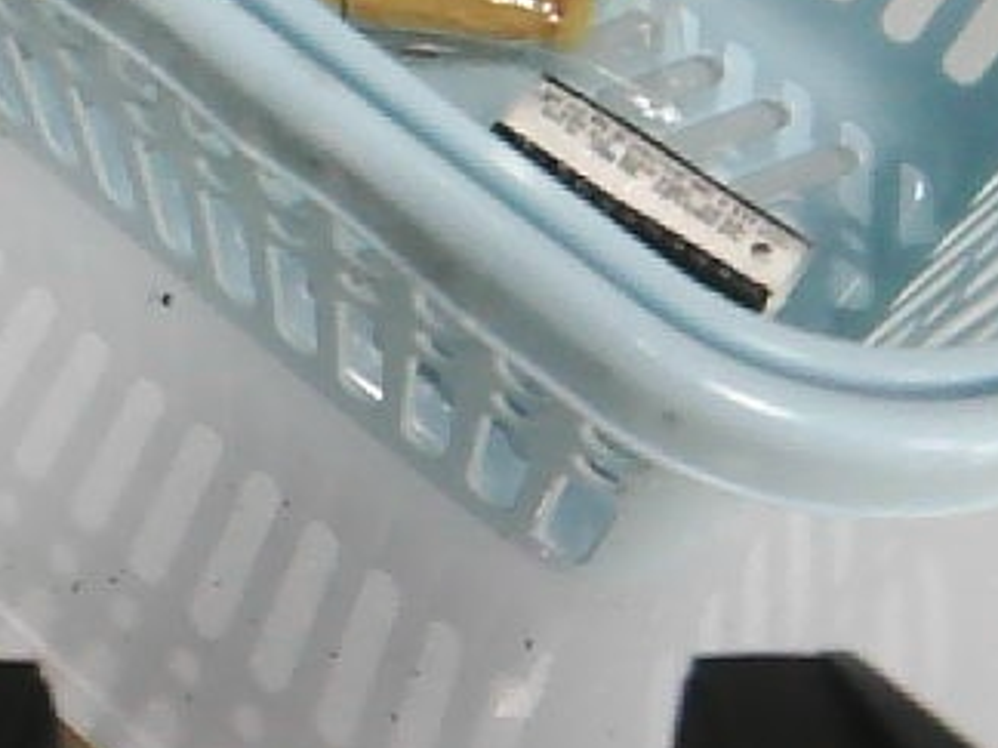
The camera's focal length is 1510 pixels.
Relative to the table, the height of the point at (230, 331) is 0.0 inches.
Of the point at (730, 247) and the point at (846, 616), the point at (730, 247) is higher.
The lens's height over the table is 14.1 inches.
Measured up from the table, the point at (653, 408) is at 7.1 inches.
